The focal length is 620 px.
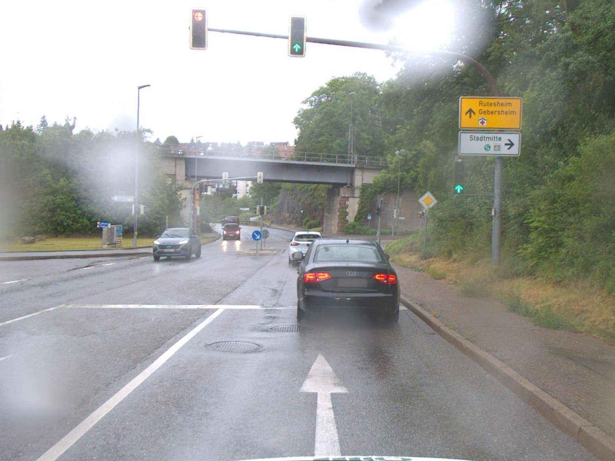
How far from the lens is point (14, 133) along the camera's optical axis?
60830mm

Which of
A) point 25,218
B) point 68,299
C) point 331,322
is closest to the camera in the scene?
point 331,322

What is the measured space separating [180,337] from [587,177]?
9.03m

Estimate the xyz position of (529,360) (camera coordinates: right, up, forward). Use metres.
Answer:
(2.54, -1.41, 7.01)

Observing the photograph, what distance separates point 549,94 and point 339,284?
1249 cm

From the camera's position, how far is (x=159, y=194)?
59.8 m

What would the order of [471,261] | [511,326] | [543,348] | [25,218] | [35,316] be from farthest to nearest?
[25,218] → [471,261] → [35,316] → [511,326] → [543,348]

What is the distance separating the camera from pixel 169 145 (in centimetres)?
7064

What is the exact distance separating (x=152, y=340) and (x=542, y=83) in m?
12.0

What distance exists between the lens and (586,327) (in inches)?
367

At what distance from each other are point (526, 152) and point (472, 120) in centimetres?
434

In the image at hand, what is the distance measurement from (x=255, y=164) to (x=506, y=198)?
188 ft

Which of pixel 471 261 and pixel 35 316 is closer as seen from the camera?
pixel 35 316

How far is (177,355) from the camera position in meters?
7.63

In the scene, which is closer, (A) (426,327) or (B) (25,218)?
(A) (426,327)

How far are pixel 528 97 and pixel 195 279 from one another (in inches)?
462

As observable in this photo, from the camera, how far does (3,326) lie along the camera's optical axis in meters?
9.80

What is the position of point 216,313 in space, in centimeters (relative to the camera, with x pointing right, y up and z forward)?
(-168, -146, 1153)

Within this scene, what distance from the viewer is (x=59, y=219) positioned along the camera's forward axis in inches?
2136

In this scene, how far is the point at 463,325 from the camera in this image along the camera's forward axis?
9.58 metres

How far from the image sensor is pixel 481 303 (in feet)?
41.8

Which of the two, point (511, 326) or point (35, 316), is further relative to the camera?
point (35, 316)

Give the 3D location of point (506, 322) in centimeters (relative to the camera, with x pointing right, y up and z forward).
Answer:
(321, -142, 995)
